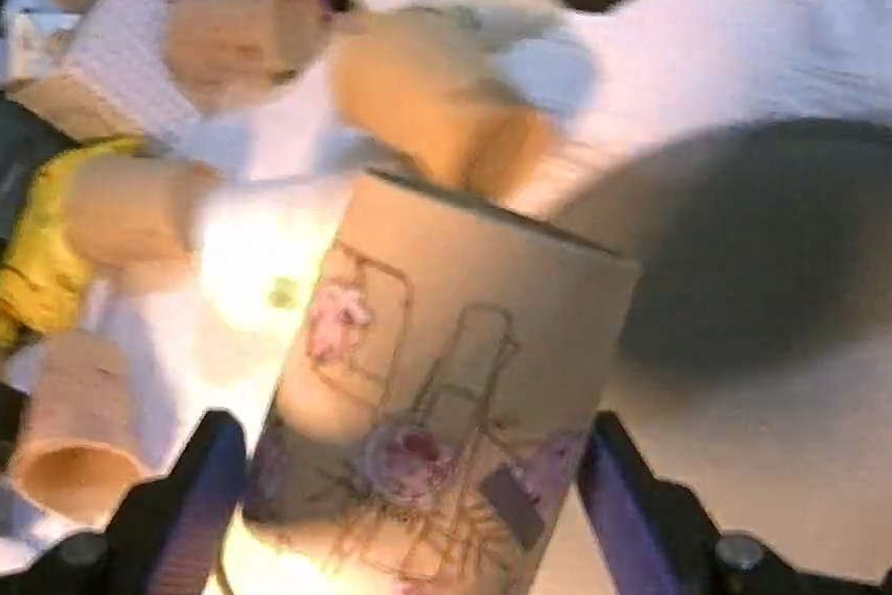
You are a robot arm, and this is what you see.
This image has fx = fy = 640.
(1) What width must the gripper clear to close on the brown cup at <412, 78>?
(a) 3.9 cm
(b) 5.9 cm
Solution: b
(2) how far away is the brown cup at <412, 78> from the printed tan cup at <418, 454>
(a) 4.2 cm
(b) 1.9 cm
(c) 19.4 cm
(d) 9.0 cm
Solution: c
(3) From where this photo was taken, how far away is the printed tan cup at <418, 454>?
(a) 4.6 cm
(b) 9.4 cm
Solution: b
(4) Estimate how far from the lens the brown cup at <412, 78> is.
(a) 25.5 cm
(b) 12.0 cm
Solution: a
